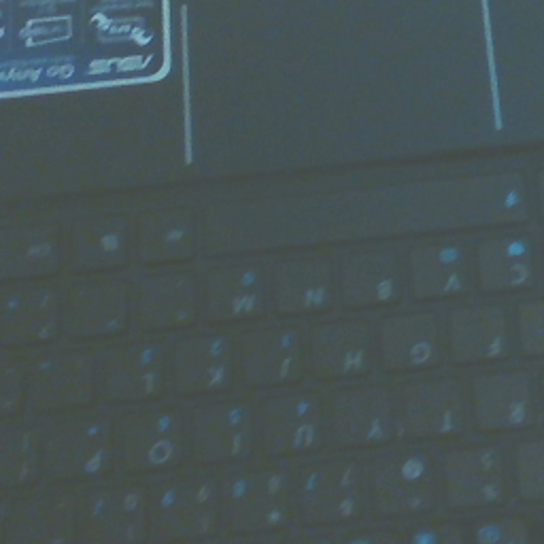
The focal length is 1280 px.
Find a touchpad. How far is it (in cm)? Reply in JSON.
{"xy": [347, 49], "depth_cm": 35.3}
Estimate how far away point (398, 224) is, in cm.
33.7
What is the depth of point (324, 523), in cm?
31.7
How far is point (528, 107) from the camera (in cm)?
34.6
